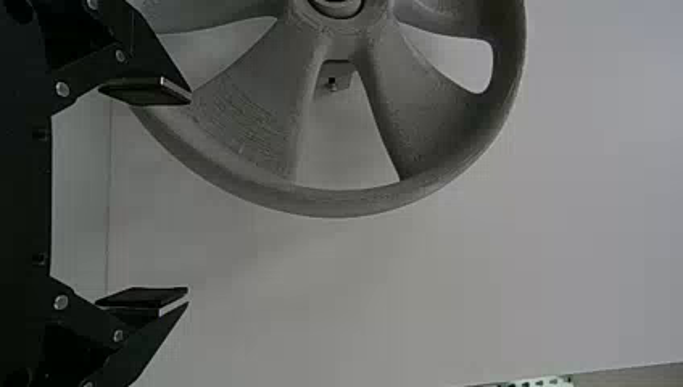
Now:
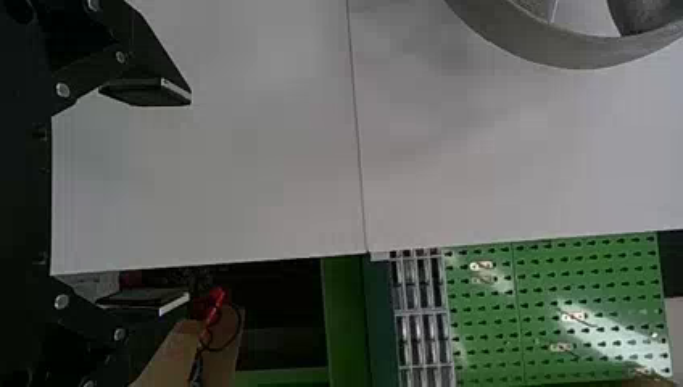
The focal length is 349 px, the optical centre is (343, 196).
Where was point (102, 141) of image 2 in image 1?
out of view
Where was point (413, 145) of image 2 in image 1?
[180, 280]
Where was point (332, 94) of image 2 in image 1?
[81, 212]
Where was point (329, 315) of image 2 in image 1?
out of view
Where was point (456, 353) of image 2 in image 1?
out of view
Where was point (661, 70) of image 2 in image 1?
[474, 192]
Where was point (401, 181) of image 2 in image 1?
hidden
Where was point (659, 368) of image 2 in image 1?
out of view
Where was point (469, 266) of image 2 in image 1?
hidden
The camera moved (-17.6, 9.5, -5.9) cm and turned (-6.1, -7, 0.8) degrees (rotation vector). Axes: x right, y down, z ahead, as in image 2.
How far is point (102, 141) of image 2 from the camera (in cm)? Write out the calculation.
Same point in image 1: out of view, so can't triangulate
Estimated depth ≈ 39.0 cm
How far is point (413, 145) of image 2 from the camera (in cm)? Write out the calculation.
Same point in image 1: (180, 280)
Lens distortion: small
With the camera's turn undone = (180, 280) rotated by (6.1, 7, -0.8) degrees = (233, 240)
Shift in x = 233 − 413 = -180 px
Pixels from centre = 233 − 343 = -110 px
Depth = (focal length × move right − pixels from centre × move ahead) ÷ shift = (349 × (-17.6) − (-110) × (-5.9)) ÷ (-180) = (-6142.4 − 649) ÷ (-180) = -6791.4 ÷ (-180) = 37.7 cm
